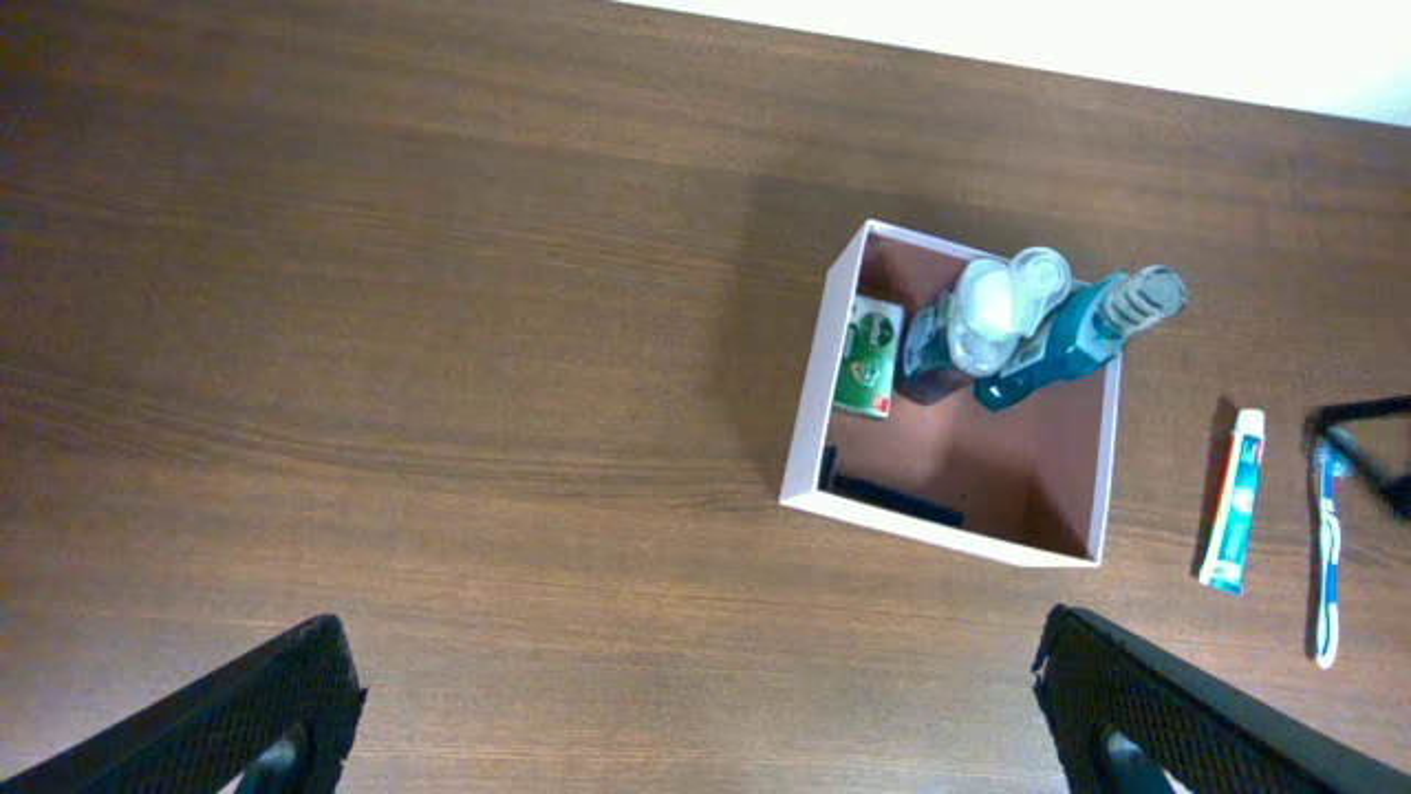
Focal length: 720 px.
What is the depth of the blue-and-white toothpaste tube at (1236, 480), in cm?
58.2
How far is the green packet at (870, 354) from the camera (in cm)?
56.2
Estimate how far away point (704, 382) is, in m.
0.54
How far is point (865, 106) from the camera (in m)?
0.61
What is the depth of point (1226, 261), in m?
0.62
